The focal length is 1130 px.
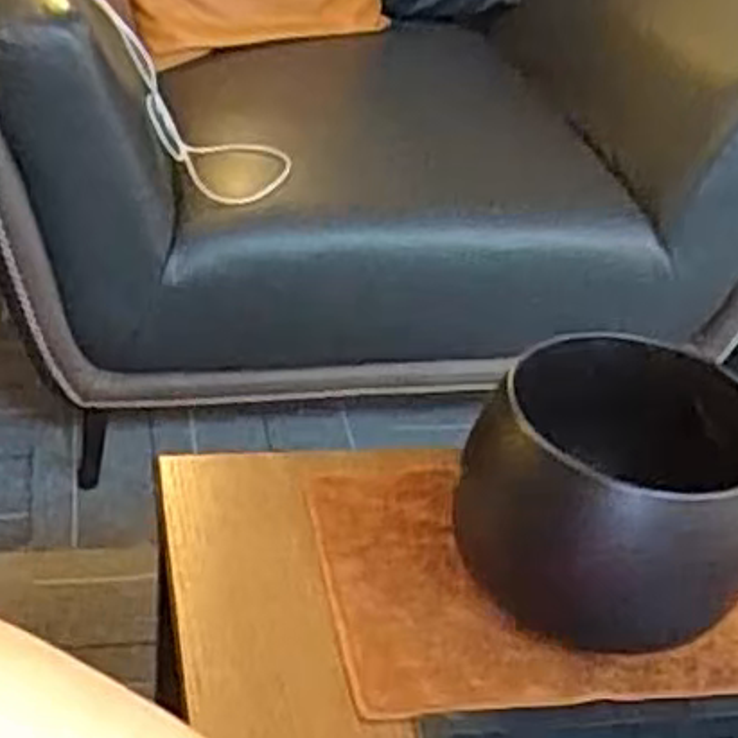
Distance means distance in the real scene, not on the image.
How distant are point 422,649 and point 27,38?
74.9 centimetres

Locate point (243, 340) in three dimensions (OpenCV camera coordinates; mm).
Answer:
(-146, -32, 1299)

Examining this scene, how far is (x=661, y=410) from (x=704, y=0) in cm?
103.4

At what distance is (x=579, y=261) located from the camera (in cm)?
132.7

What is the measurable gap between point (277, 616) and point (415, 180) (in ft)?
3.516

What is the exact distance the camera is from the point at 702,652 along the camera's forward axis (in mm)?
587

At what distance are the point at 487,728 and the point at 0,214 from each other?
79.8 centimetres

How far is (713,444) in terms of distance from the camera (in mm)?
628

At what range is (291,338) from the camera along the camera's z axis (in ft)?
4.307

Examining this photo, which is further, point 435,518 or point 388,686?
point 435,518

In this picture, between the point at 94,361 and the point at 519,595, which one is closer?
the point at 519,595

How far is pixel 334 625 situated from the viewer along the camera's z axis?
56.7 cm

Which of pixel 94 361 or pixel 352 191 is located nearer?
pixel 94 361

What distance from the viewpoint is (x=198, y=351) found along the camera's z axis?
4.258ft

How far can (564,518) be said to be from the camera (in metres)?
0.523

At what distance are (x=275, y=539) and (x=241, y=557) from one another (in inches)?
0.85

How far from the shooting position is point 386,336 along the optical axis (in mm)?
1333

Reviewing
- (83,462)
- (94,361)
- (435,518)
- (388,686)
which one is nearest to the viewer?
(388,686)

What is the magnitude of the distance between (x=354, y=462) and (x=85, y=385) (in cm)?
66.4

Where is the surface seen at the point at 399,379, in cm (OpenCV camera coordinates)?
(3.4, 1.5, 136.3)

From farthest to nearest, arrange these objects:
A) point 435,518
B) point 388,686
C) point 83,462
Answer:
point 83,462, point 435,518, point 388,686

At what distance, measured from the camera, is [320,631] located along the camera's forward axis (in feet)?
1.846

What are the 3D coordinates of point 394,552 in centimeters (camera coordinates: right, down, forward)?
(1.3, 10.1, 61.8)
